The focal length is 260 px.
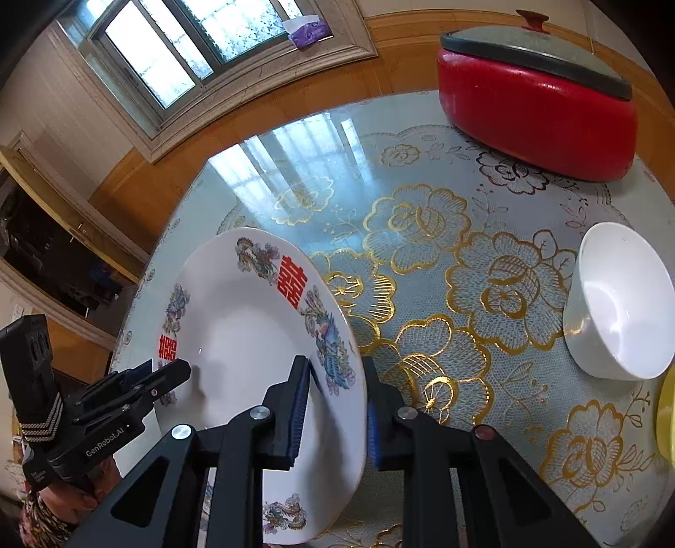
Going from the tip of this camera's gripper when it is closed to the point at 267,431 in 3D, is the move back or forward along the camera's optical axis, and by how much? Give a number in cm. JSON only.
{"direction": "back", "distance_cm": 5.7}

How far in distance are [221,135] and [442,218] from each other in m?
1.304

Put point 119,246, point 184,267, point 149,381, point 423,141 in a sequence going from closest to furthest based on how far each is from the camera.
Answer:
1. point 149,381
2. point 184,267
3. point 423,141
4. point 119,246

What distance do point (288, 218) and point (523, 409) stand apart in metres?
0.309

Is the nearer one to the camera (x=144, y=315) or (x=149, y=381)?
(x=149, y=381)

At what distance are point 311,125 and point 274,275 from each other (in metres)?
0.442

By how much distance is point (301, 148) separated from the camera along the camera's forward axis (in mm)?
397

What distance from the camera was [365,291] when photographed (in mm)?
219

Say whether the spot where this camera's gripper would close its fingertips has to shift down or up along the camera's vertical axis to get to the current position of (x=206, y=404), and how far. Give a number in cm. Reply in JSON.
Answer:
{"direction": "down", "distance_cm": 4.9}

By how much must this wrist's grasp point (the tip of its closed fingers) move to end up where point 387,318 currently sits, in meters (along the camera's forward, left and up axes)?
(0.071, -0.042, 0.017)

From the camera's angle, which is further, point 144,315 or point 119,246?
point 119,246

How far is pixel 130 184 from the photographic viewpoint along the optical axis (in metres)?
1.306

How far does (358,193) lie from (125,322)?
1.486 ft

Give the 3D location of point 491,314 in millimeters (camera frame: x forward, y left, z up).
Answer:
(169, -121, -16)

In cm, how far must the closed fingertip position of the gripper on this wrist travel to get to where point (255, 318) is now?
6.5

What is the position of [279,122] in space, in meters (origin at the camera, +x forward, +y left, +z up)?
(1.012, 0.252, 0.808)

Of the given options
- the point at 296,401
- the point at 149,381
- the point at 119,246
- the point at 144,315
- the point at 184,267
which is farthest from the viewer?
the point at 119,246

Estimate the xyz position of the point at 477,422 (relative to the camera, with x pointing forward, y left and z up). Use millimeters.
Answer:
(138, -98, -87)

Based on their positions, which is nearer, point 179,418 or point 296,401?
point 296,401

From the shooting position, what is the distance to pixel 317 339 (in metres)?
0.116

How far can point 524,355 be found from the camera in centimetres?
14.5

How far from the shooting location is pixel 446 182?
24.7 centimetres

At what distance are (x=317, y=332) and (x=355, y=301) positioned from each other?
106mm

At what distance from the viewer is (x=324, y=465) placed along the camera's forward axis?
10.0 centimetres

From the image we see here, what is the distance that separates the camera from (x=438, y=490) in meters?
0.045

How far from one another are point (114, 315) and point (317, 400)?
3.212 metres

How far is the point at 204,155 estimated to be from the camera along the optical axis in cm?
116.8
